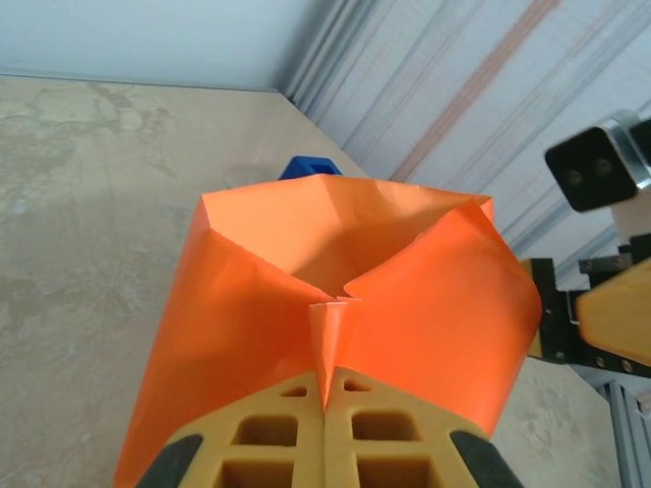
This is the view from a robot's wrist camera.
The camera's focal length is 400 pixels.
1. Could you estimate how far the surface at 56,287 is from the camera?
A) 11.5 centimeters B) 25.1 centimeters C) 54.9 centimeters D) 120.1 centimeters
B
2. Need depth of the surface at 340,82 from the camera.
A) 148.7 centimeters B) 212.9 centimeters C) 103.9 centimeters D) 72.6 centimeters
D
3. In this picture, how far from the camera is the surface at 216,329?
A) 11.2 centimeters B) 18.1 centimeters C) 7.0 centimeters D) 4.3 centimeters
A
